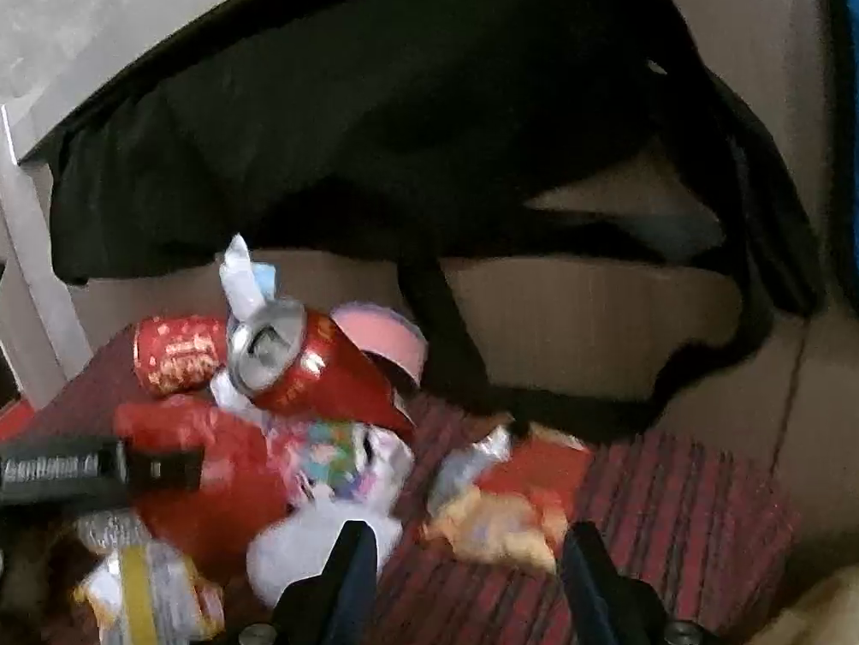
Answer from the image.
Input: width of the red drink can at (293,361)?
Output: 4.5 cm.
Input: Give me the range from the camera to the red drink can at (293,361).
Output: 23.1 cm.
